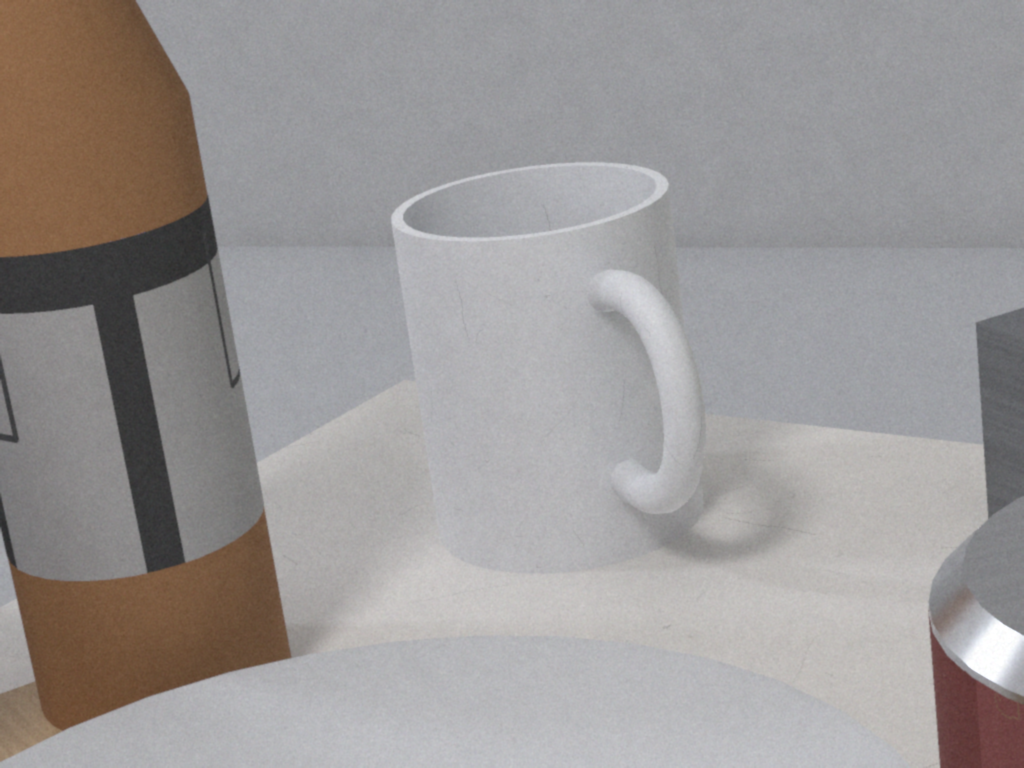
How far is point [1015, 611] from where the picture was taken?
Answer: 235 millimeters
Work out whether point [1017, 279] or point [388, 265] is the more distant one.
Answer: point [388, 265]
Would point [947, 639] be farther from the viewpoint than point [163, 233]? Write 1 for yes and 0 for no.
Answer: 0
